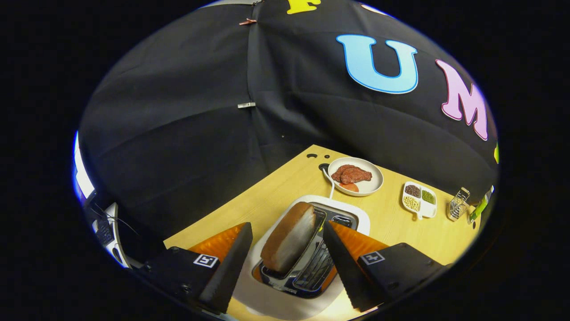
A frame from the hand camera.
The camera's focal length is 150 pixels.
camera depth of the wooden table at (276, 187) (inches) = 18.6
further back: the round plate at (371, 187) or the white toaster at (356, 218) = round plate
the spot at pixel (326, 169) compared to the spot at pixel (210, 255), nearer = spot at pixel (210, 255)
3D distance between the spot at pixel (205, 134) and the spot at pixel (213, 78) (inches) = 12.3
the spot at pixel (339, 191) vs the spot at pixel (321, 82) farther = spot at pixel (321, 82)
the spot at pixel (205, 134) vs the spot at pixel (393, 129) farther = spot at pixel (205, 134)
